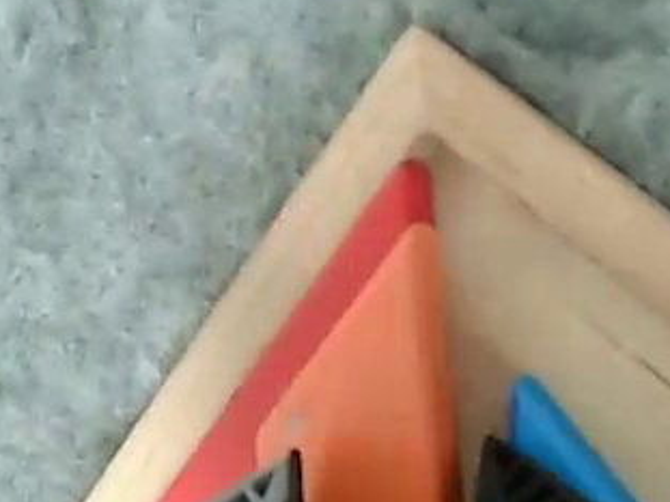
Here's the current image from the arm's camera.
> Which one is more in the foreground, the tray located at column 569, row 182 or pixel column 205, row 283? Tell me briefly.
The tray located at column 569, row 182 is nearer.
> In this picture, how far from the camera is pixel column 365, row 91 in centimetres? Tell me briefly.
Roughly 13.2 cm.
> Depth of pixel column 505, row 212 from the viewer in centimetres? Tell me briefly.
The camera is 12.5 cm from pixel column 505, row 212.
> What distance separates pixel column 541, row 132 from the camera in centimetres? Tell me briefly.
It's roughly 11.9 cm from the lens.
> Which is nearest the camera out of pixel column 74, row 242 and pixel column 503, row 169? Tell me briefly.
The nearer one is pixel column 503, row 169.
> Range to pixel column 541, row 186 in centimetres? Tell me briefly.
12.0 cm or so.
